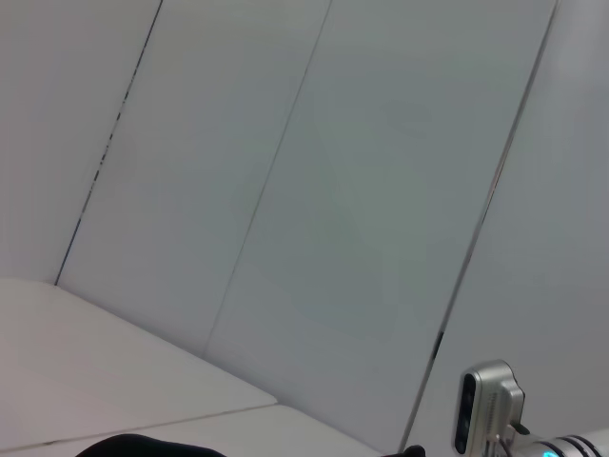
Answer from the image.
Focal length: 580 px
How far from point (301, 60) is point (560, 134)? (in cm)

Around 45.1 centimeters, point to point.

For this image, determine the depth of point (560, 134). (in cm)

I'd say 83.4 centimeters.

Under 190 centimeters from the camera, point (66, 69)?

Yes.

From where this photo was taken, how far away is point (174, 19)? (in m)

I'd say 1.169 meters.

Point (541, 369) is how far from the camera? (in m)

Looks like 0.803 meters.

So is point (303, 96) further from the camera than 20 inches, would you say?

Yes.

